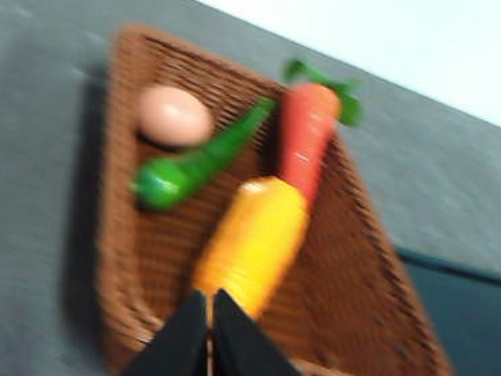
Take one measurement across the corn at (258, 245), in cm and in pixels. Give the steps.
Actual size ≈ 4.7 cm
Edge pixels: (219, 224), (290, 263)
Apparent size = √((290 - 219)² + (263 - 224)²) = 81 px
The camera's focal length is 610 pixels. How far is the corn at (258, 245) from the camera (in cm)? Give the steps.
Depth = focal length × actual size / apparent size = 610 × 4.7 / 81 = 35.4 cm
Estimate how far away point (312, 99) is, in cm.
47.6
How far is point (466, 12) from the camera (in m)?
0.859
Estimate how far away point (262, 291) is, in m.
0.327
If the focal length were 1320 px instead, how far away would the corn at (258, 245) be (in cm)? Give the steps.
Depth = focal length × actual size / apparent size = 1320 × 4.7 / 81 = 76.6 cm
